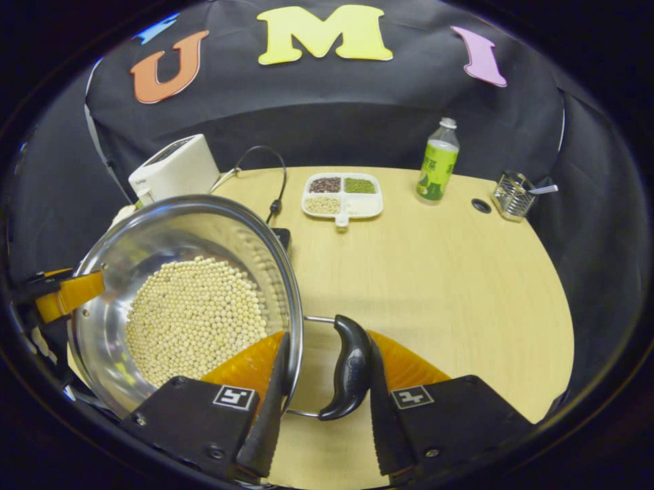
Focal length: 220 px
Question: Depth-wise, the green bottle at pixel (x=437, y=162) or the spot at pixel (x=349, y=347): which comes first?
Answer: That's the spot at pixel (x=349, y=347).

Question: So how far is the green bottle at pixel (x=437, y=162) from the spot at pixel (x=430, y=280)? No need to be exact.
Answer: I get 10 inches.

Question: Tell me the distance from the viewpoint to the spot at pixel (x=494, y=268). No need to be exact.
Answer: It's about 12 inches away.

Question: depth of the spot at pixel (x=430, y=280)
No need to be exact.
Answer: Roughly 12 inches.

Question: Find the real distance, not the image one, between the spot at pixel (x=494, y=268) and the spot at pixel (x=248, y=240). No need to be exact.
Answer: It's about 16 inches.

